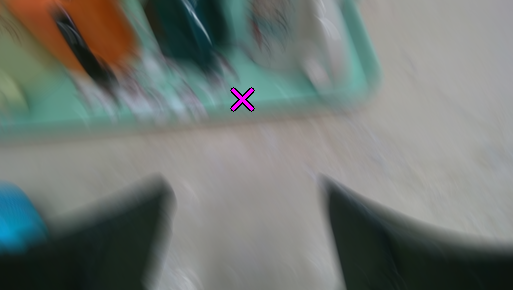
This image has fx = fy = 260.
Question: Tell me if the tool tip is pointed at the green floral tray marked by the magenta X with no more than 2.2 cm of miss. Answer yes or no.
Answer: no

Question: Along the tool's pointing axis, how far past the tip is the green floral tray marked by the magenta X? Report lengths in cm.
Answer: 13.0

